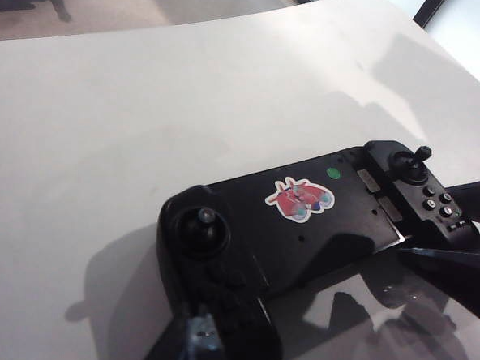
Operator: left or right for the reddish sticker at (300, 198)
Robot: Right.
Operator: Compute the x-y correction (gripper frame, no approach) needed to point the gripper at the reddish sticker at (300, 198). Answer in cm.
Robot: 5.8 centimetres right; 5.9 centimetres down.
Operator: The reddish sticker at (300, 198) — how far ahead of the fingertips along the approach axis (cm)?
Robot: 14.7 centimetres.
